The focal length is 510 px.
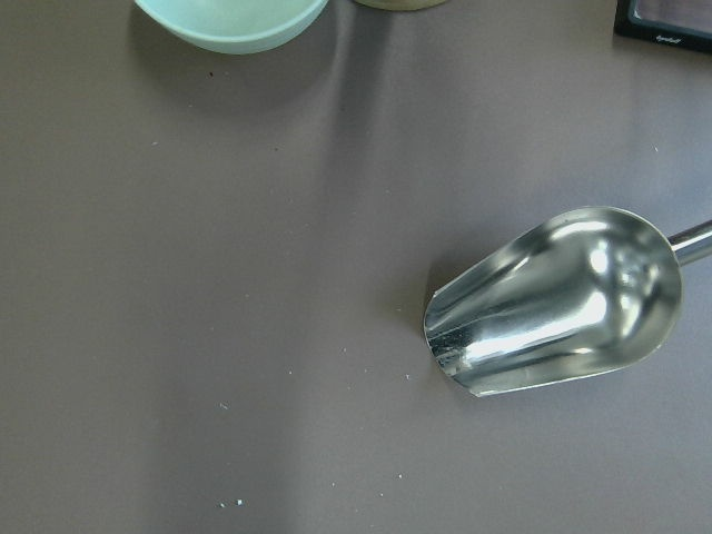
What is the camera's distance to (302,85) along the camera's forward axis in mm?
339

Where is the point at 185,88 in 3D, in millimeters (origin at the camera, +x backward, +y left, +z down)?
(-336, 112, -115)

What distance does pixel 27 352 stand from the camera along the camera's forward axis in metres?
0.323

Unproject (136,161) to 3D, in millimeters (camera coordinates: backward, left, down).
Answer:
(-332, 143, -67)

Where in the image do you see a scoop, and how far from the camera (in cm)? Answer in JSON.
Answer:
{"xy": [556, 302], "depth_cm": 31.0}

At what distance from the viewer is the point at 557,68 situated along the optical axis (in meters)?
0.346

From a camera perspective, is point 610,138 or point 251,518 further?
point 610,138

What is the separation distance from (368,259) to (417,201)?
5.0 cm

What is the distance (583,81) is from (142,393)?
353 mm

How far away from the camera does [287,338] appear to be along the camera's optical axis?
1.081ft

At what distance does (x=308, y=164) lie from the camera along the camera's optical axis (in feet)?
1.102

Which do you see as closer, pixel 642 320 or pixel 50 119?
pixel 642 320

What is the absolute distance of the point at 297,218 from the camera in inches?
13.14

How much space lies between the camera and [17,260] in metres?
0.326

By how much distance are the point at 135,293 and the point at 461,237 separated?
0.698 feet

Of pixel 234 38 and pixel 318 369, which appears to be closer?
pixel 234 38

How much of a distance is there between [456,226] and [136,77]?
231 mm

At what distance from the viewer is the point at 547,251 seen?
311mm
